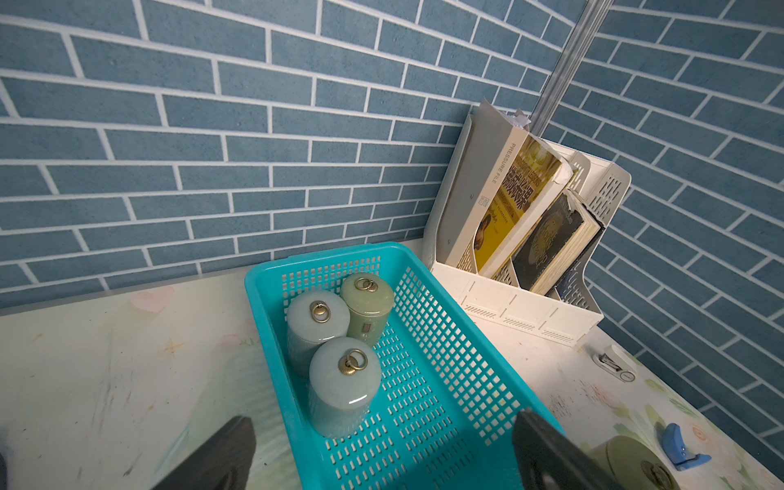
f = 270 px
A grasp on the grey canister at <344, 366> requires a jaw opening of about 7.2 centimetres.
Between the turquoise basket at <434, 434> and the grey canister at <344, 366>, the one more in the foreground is the grey canister.
